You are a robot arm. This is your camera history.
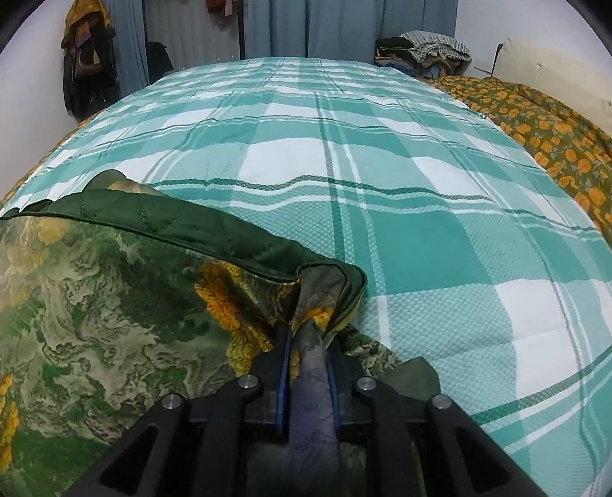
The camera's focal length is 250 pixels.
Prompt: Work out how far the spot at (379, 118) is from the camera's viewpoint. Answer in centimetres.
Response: About 33.2 cm from the camera.

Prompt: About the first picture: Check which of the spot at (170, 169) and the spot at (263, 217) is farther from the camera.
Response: The spot at (170, 169) is further away.

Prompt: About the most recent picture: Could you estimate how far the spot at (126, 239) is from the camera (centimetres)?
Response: Maybe 9.6 cm.

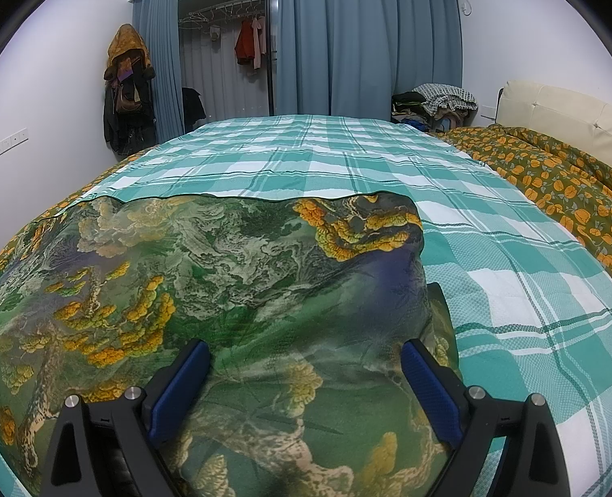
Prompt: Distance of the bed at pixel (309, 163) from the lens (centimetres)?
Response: The depth is 49.2 cm.

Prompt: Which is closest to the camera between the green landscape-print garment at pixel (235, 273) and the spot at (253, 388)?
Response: It looks like the spot at (253, 388) is nearer.

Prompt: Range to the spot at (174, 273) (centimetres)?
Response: 12.5 cm.

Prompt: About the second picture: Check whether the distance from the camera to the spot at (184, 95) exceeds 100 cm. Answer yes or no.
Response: yes

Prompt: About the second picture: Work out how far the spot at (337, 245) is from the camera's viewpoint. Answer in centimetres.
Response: Close to 14.9 cm.

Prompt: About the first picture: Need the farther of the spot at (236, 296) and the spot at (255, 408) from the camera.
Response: The spot at (236, 296) is farther.

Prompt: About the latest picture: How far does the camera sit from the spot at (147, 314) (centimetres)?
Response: Roughly 10.2 cm from the viewpoint.

